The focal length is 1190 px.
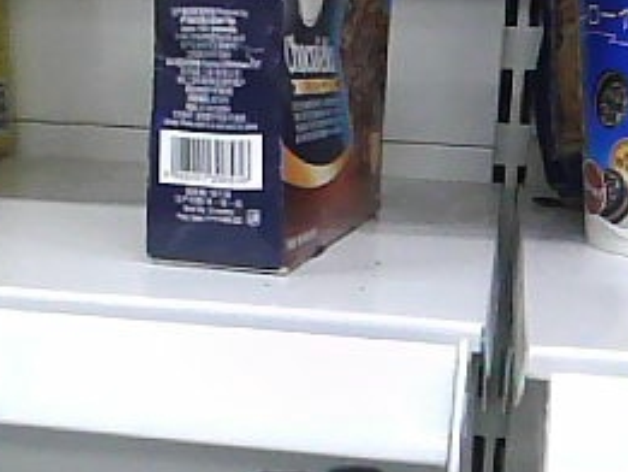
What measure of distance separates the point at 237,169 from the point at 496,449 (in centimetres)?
36.4

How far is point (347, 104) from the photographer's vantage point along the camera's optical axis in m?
0.408

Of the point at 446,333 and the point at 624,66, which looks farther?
the point at 624,66

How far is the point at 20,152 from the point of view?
0.653m

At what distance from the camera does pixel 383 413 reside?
0.279 m

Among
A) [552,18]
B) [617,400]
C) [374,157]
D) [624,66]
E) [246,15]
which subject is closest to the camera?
[617,400]

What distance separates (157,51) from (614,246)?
0.165 metres

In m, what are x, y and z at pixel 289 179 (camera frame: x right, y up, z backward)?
(-0.007, 0.016, -0.339)

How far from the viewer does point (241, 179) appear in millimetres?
332

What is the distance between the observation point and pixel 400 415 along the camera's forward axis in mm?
278

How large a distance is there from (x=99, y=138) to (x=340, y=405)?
0.399 m

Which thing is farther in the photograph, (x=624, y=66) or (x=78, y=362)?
(x=624, y=66)

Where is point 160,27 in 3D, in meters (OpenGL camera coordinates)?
(-0.043, 0.059, -0.335)

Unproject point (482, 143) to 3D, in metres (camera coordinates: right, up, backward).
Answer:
(0.088, 0.048, -0.617)

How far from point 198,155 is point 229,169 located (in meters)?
0.010

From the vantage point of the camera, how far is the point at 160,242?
34.5 centimetres

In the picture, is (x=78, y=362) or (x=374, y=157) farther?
(x=374, y=157)

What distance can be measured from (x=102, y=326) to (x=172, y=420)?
29 millimetres

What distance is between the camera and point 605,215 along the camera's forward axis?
0.397 meters

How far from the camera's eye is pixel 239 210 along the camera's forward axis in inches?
13.15

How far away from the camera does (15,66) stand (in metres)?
0.650

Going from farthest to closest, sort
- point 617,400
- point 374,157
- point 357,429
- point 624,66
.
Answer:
point 374,157 > point 624,66 > point 357,429 > point 617,400

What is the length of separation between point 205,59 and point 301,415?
106mm
